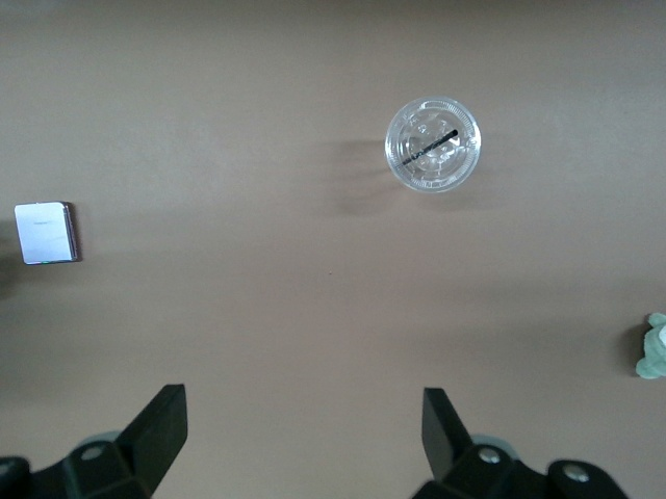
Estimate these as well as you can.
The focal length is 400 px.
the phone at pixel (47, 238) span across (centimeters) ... 7.8
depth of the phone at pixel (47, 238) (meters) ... 0.572
